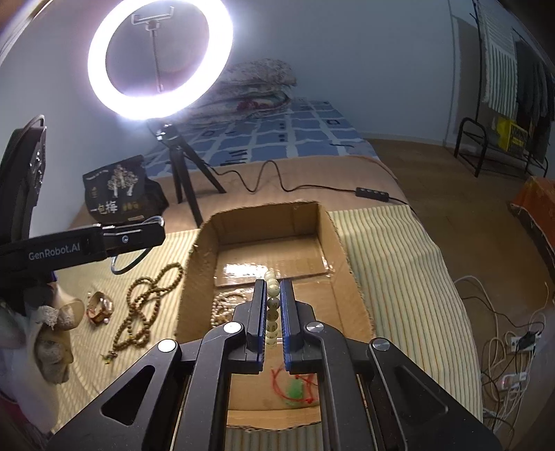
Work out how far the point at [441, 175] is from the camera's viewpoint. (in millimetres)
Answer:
1056 mm
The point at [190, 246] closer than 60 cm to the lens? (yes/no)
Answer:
yes
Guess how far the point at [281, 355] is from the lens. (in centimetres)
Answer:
19.6 cm
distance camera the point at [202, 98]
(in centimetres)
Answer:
92.3 cm
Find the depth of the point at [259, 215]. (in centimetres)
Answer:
30.2 cm
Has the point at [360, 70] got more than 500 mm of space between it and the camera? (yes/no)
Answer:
yes
